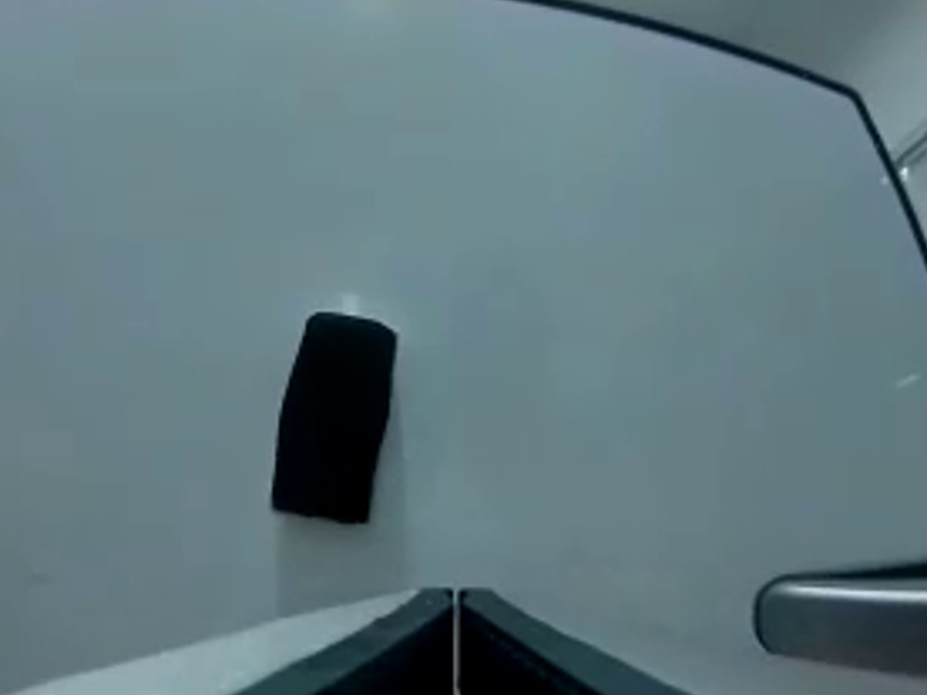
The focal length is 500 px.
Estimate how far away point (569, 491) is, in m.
0.291
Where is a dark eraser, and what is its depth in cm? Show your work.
Location: (334, 421)
Edge pixels: (313, 519), (354, 318)
Span in pixels = √((354 − 313)² + (519 − 318)²) = 205 px
Actual span ≈ 11.1 cm
Distance = focal length × actual span / span in pixels = 500 × 11.1 / 205 = 27.1 cm
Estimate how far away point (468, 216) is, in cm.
35.0
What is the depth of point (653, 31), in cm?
48.1
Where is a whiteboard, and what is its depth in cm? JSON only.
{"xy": [686, 300], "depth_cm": 35.7}
